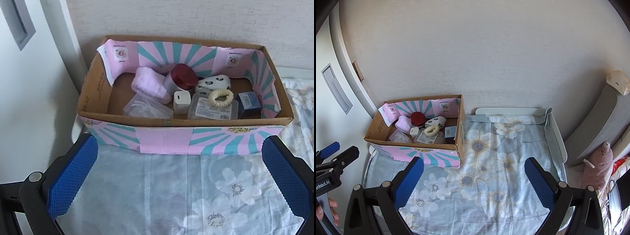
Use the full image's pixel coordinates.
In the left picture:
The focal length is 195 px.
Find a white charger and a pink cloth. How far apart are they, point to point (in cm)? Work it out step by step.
White charger: pixel (182, 100), depth ≈ 35.0 cm
Pink cloth: pixel (148, 80), depth ≈ 36.1 cm
Difference in the image plane ≈ 7.2 cm
Depth difference = 36.1 - 35.0 = 1.1 cm
Straight-line distance = sqrt(difference in the image plane^2 + depth difference^2) = sqrt(7.2^2 + 1.1^2) = 7.3 cm
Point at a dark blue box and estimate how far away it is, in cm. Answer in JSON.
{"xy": [248, 104], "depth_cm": 35.4}
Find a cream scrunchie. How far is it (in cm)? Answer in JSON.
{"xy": [221, 97], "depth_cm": 36.9}
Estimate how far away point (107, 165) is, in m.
0.307
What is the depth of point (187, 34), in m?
0.352
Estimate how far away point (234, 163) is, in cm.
33.5
